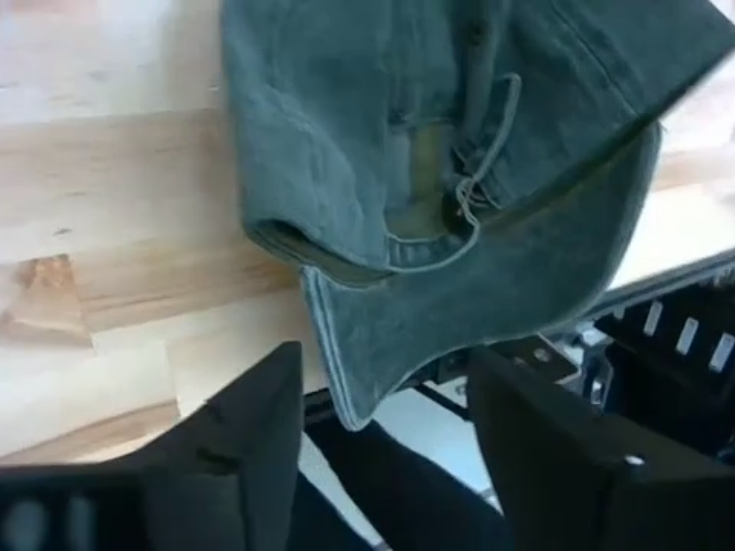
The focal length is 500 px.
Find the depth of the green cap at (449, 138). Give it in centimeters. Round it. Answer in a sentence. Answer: From the lens, the green cap at (449, 138) is about 24 centimeters away.
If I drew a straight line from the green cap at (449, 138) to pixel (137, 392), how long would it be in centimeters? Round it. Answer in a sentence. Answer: The 3D distance between the green cap at (449, 138) and pixel (137, 392) comes to 18 centimeters.
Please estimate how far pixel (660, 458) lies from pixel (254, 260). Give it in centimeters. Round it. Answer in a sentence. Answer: The vector from pixel (660, 458) to pixel (254, 260) has a length of 17 centimeters.
